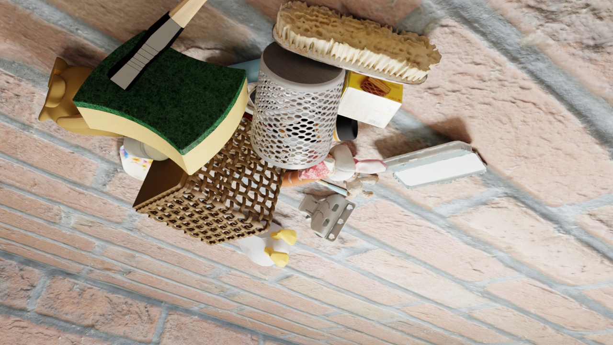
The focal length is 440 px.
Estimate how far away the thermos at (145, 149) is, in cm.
101.3
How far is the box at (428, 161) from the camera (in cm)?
98.9
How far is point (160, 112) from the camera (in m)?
0.740
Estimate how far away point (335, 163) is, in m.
0.910
